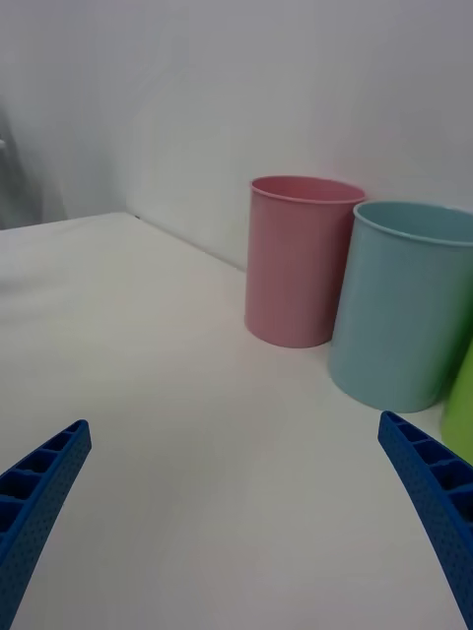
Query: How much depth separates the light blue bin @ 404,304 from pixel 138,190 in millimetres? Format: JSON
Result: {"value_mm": 625}
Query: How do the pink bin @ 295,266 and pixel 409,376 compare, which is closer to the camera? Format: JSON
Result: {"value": "pixel 409,376"}
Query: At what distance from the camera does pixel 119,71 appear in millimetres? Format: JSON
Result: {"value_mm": 925}
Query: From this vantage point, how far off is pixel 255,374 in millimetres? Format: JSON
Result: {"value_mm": 526}
